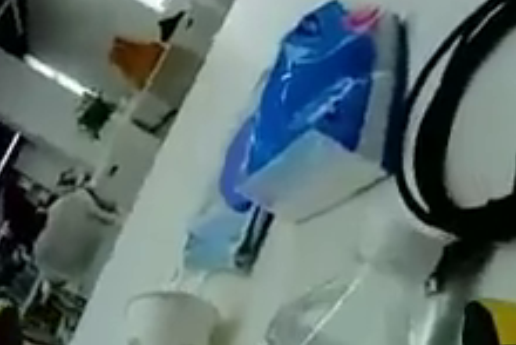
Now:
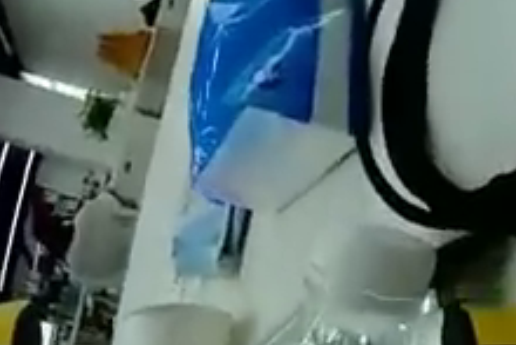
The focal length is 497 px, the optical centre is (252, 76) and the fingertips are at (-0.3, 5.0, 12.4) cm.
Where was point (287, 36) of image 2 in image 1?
[346, 83]
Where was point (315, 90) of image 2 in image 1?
[362, 127]
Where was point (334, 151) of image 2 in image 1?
[364, 178]
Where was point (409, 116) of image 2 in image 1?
[433, 156]
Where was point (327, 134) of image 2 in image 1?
[362, 164]
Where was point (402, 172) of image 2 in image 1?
[424, 194]
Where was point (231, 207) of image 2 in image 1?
[256, 212]
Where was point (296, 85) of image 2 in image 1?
[349, 121]
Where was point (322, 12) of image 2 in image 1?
[374, 70]
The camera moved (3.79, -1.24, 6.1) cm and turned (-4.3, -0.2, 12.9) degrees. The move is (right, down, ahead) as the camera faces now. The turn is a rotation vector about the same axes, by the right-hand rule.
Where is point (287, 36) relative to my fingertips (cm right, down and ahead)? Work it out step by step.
In image 1: (346, 83)
Lens distortion: small
Without the rotation = (346, 83) rotated by (4.3, 0.2, -12.9) degrees = (343, 24)
Shift in x = 343 - 287 = 56 px
Pixels from centre = 343 - 252 = 91 px
Depth = (focal length * move right - pixels from centre * move ahead) / shift = (497 * 3.79 - 91 * 6.1) / 56 = (1883.63 - 555.1) / 56 = 1328.53 / 56 = 23.7 cm
Right of the camera = (x - centre x) * depth / focal length = (287 - 252) * 23.7 / 497 = 1.7 cm
Down from the camera = (y - centre y) * depth / focal length = (36 - 76) * 23.7 / 497 = -1.9 cm
Offset = (right, down, depth) - fingertips = (1.7, -1.9, 23.7) - (-0.3, 5.0, 12.4) = (2.0, -6.9, 11.3) cm
Between the fingers? no
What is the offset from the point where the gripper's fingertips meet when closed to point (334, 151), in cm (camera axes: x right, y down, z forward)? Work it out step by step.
In image 1: (364, 178)
Lens distortion: too large to triangulate
Depth by eye ~ 21.5 cm
Right of the camera = (x - centre x) * depth / focal length = (334 - 252) * 21.5 / 497 = 3.5 cm
Down from the camera = (y - centre y) * depth / focal length = (151 - 76) * 21.5 / 497 = 3.2 cm
Offset = (right, down, depth) - fingertips = (3.5, 3.2, 21.5) - (-0.3, 5.0, 12.4) = (3.8, -1.8, 9.1) cm
Between the fingers? no
